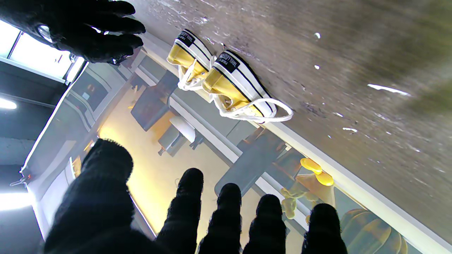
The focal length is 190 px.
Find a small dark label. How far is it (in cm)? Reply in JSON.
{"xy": [226, 61], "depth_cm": 28.0}
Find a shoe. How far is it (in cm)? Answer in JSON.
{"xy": [244, 101], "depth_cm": 31.3}
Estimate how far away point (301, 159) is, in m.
0.51
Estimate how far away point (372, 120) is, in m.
0.17
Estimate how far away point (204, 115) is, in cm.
66.6
